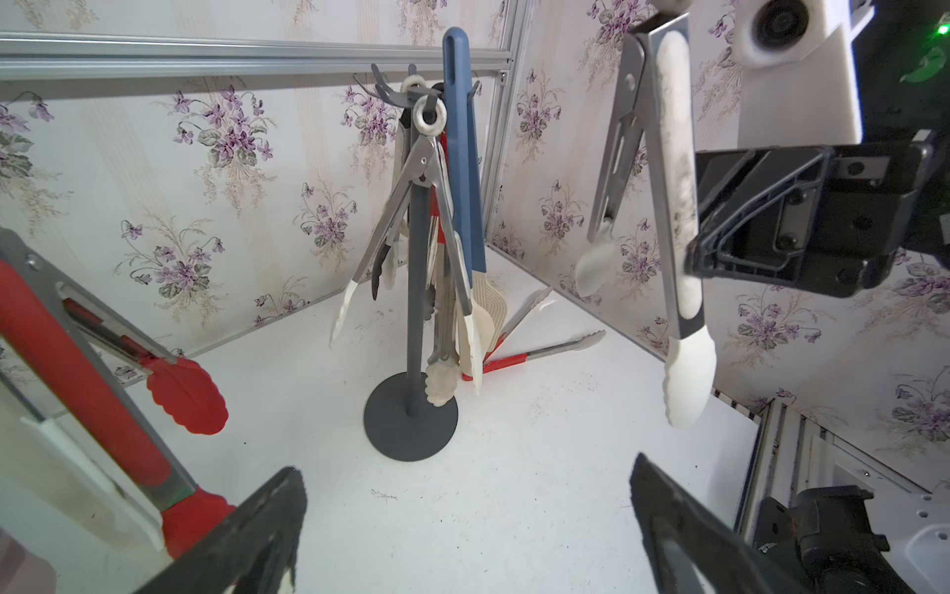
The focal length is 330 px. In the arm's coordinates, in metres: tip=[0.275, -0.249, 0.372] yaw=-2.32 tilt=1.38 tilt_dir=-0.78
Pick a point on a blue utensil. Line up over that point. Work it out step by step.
Blue utensil: pixel (459, 154)
Going straight down, the gripper lands: below the picture
Offset right in the picture: about -0.009 m
Offset up in the picture: about 0.210 m
Picture right, in the arm's axes = (cos(yaw), sin(yaw)) = (cos(-2.32), sin(-2.32)) = (-0.681, -0.732)
Picture up, in the arm's axes = (-sin(yaw), cos(yaw)) = (0.732, -0.681)
Move = offset right * picture right + offset up * picture up = -0.009 * (-0.681, -0.732) + 0.210 * (0.732, -0.681) = (0.160, -0.136) m
Goal = tip + move = (0.275, -0.249) + (0.160, -0.136) = (0.435, -0.385) m
Length of the move = sqrt(0.160^2 + (-0.136)^2) = 0.210 m
Lined up already (within 0.02 m)? 0.210 >= 0.02, so no
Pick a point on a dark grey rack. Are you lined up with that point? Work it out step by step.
Dark grey rack: pixel (413, 308)
Going straight down, the gripper lands: below the picture
Offset right in the picture: about -0.045 m
Offset up in the picture: about 0.244 m
Picture right, in the arm's axes = (cos(yaw), sin(yaw)) = (cos(-2.32), sin(-2.32)) = (-0.681, -0.732)
Picture up, in the arm's axes = (-sin(yaw), cos(yaw)) = (0.732, -0.681)
Move = offset right * picture right + offset up * picture up = -0.045 * (-0.681, -0.732) + 0.244 * (0.732, -0.681) = (0.209, -0.133) m
Goal = tip + move = (0.275, -0.249) + (0.209, -0.133) = (0.484, -0.382) m
Length of the move = sqrt(0.209^2 + (-0.133)^2) = 0.248 m
Lined up (within 0.02 m)? 0.248 >= 0.02, so no
